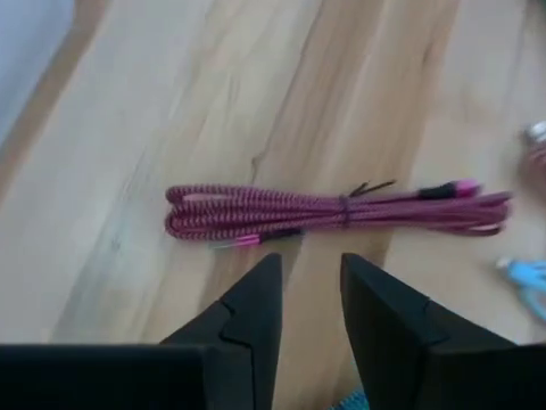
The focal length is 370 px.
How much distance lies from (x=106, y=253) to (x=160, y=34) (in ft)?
0.362

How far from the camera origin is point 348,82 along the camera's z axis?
7.80 inches

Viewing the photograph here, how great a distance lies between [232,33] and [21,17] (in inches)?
3.89

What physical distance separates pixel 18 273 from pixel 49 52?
0.336ft

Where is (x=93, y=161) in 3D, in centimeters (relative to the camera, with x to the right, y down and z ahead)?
(-8.2, -2.0, 16.9)

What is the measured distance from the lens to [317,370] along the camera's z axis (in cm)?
16.7

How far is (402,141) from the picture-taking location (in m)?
0.197

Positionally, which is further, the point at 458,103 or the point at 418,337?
the point at 458,103

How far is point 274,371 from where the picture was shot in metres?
0.086

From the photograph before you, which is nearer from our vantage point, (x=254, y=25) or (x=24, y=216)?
(x=24, y=216)

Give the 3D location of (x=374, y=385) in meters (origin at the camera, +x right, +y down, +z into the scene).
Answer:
(0.022, 0.039, 0.079)

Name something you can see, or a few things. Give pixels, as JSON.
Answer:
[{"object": "magenta cable", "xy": [334, 211]}]

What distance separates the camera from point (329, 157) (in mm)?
188

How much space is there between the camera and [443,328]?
0.062 m

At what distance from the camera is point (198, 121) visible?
180mm

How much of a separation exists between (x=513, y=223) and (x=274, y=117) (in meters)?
0.143

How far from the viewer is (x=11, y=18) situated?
171 mm

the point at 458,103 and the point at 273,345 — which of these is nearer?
the point at 273,345
